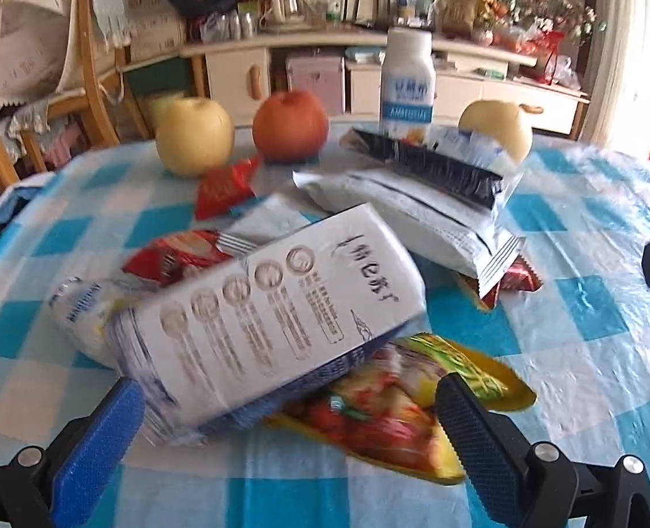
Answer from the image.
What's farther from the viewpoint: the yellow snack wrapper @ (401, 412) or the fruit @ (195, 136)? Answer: fruit
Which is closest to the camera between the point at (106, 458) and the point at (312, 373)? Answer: point at (106, 458)
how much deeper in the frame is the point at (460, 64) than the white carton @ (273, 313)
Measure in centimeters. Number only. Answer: 110.4
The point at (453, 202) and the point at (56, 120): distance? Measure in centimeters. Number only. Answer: 185.2
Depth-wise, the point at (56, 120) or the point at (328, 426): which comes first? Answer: point at (328, 426)
